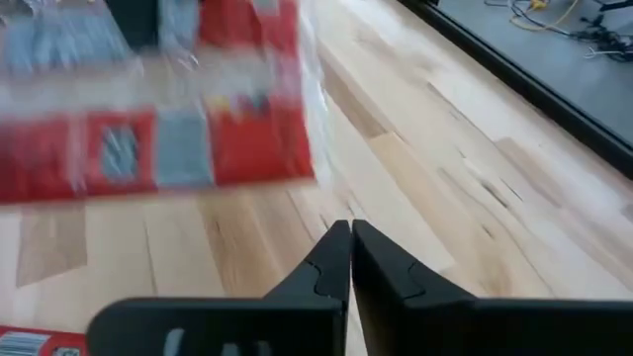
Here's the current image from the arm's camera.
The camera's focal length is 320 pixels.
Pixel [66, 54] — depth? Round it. Around 16 cm
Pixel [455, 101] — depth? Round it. Around 39 cm
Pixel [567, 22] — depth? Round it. Around 243 cm
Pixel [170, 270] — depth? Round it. Around 24 cm
